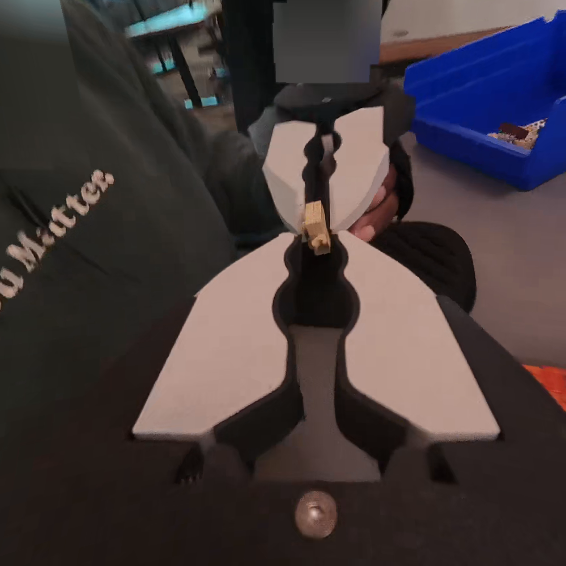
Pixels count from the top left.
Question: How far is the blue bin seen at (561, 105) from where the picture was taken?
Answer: 28.5 centimeters.

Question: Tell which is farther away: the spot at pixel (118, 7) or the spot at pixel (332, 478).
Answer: The spot at pixel (118, 7).

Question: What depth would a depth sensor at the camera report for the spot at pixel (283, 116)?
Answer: 21.7 centimeters.

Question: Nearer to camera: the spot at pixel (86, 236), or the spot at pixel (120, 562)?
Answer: The spot at pixel (120, 562).

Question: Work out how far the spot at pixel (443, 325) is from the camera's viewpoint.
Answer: 8.3 centimeters.

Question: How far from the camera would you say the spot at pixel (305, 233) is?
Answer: 14.4 centimeters.

